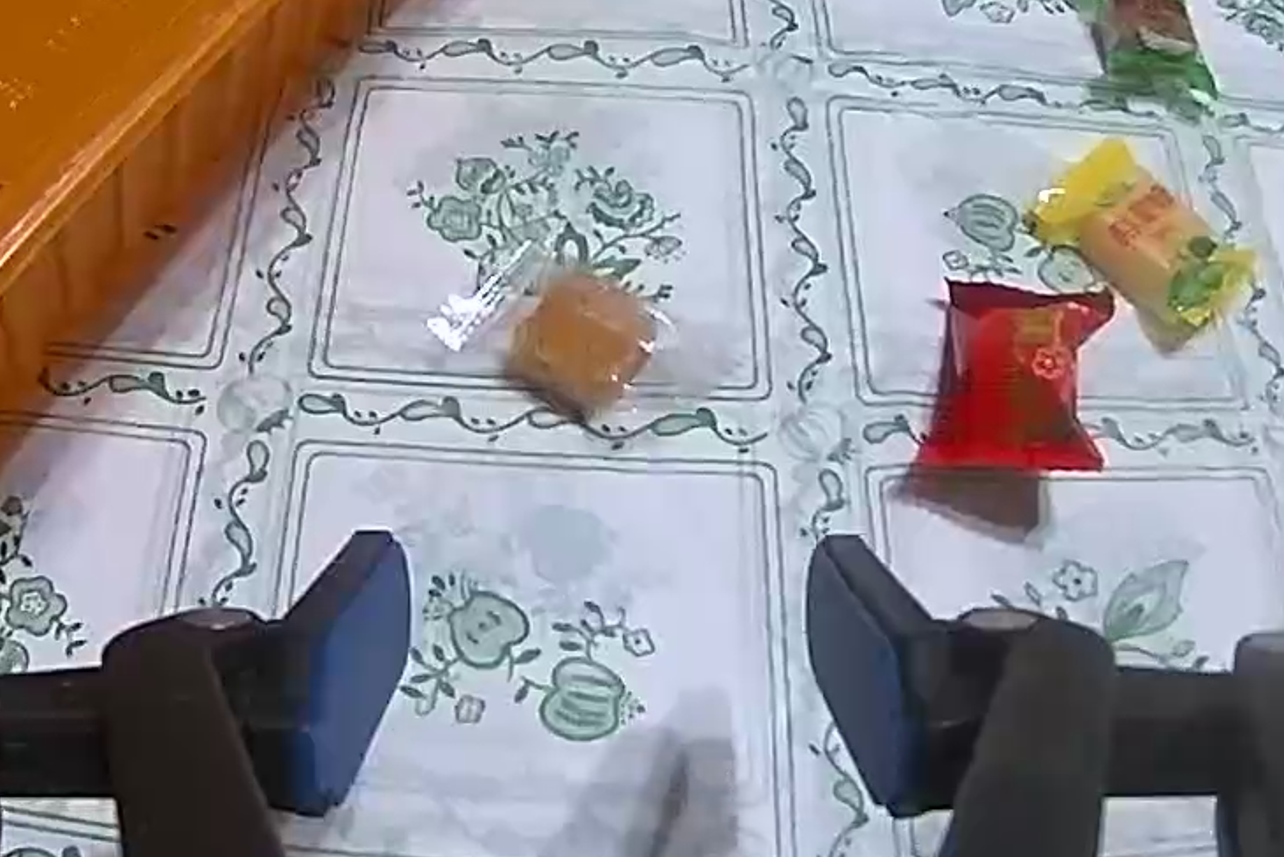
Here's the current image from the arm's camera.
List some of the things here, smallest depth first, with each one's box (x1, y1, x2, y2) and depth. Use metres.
- red candy packet: [918, 280, 1115, 472]; 0.223 m
- brown candy in clear wrapper: [508, 269, 656, 421]; 0.228 m
- clear plastic snack packet: [426, 236, 688, 426]; 0.229 m
- yellow candy packet: [1027, 139, 1256, 341]; 0.253 m

